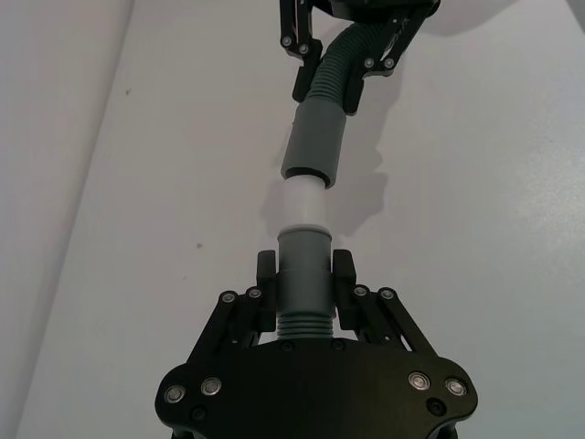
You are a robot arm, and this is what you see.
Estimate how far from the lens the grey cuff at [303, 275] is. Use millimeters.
I'd estimate 144 millimeters.
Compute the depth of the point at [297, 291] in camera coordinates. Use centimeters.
It's 14.2 centimeters away.
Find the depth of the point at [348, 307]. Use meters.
The camera is 0.137 meters from the point at [348, 307].
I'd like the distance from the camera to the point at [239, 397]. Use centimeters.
Roughly 8.7 centimeters from the viewpoint.
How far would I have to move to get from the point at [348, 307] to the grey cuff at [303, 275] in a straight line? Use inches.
Straight line: 0.8 inches.
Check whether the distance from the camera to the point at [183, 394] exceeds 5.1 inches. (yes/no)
no
